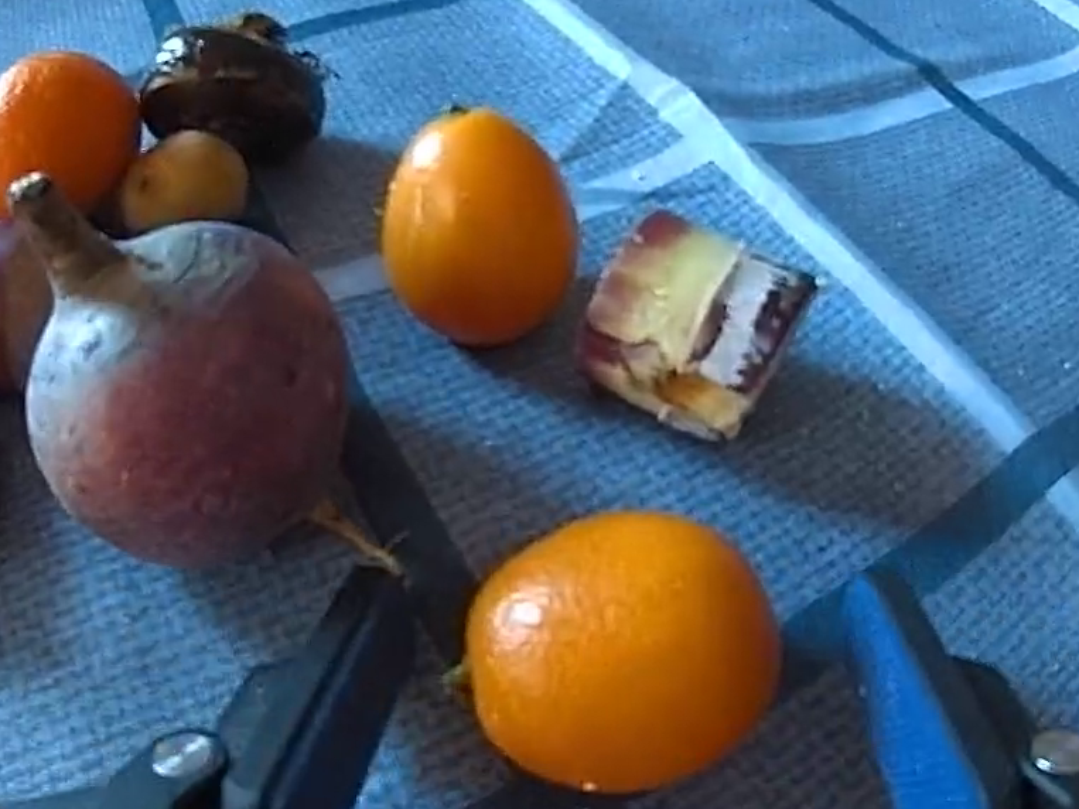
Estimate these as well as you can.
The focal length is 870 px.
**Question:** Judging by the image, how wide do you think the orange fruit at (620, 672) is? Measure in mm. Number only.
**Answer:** 39

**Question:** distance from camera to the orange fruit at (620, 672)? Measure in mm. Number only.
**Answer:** 94

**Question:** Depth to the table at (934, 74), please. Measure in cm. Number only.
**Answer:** 25.6

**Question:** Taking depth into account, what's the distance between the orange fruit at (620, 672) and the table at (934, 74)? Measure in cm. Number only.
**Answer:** 23.0

